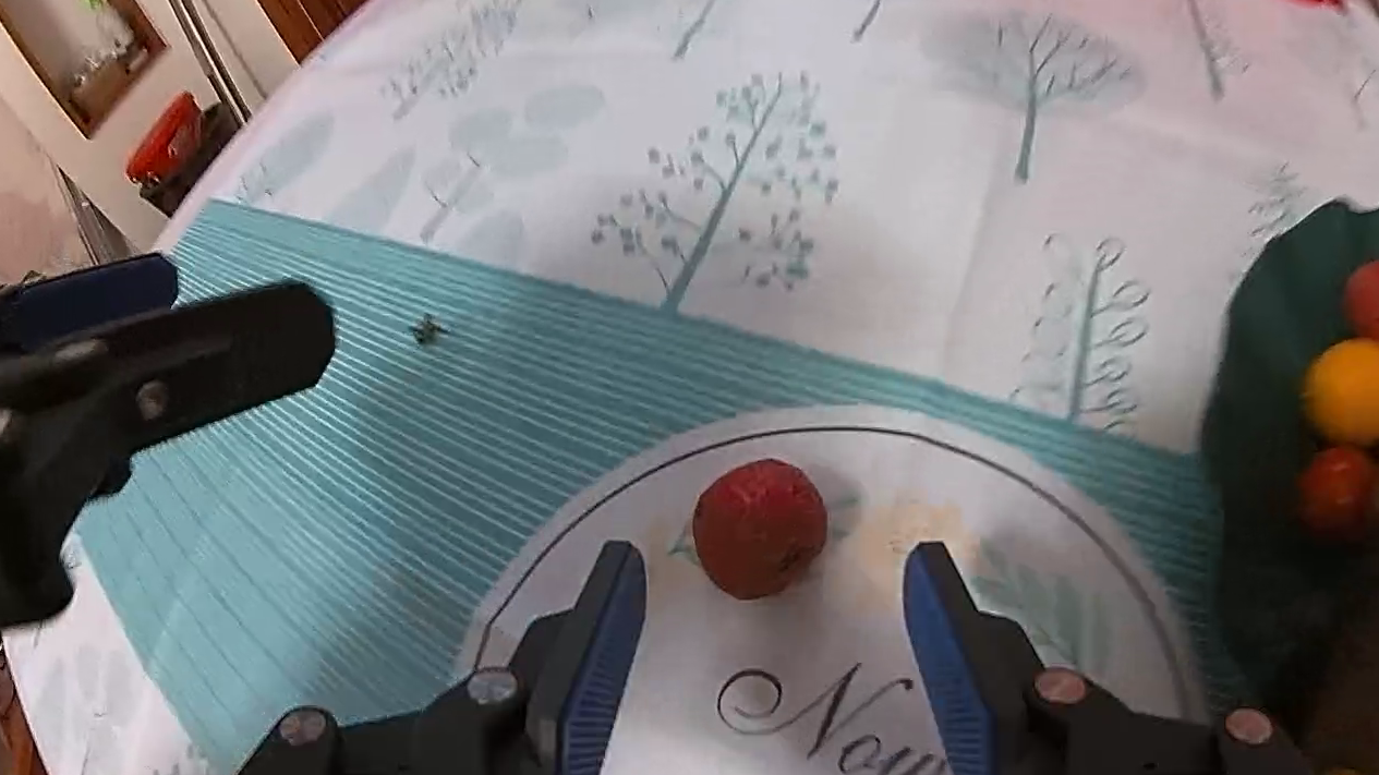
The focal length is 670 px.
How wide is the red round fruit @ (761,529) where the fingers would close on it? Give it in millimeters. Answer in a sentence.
Width-wise, the red round fruit @ (761,529) comes in at 33 millimeters.
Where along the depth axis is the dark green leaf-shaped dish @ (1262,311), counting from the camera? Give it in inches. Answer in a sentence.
Relative to the camera, the dark green leaf-shaped dish @ (1262,311) sits at a depth of 5.9 inches.
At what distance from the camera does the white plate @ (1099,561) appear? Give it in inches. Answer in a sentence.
Along the camera's viewing axis, the white plate @ (1099,561) is 6.0 inches out.
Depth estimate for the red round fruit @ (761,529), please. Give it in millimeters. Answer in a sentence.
In this image, the depth of the red round fruit @ (761,529) is roughly 144 millimeters.
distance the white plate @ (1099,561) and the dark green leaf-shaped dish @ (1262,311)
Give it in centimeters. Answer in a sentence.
The Euclidean distance from the white plate @ (1099,561) to the dark green leaf-shaped dish @ (1262,311) measures 8.6 centimeters.
